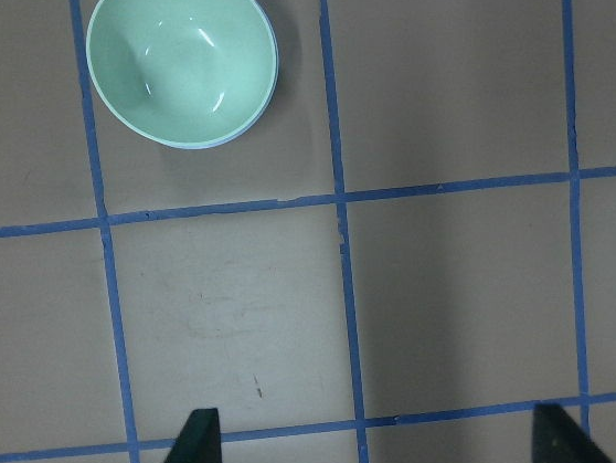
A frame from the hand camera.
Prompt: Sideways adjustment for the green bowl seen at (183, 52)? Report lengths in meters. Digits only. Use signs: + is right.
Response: -0.16

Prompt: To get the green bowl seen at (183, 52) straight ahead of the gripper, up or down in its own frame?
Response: up

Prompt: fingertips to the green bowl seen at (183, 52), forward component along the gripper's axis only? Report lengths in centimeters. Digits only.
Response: 35

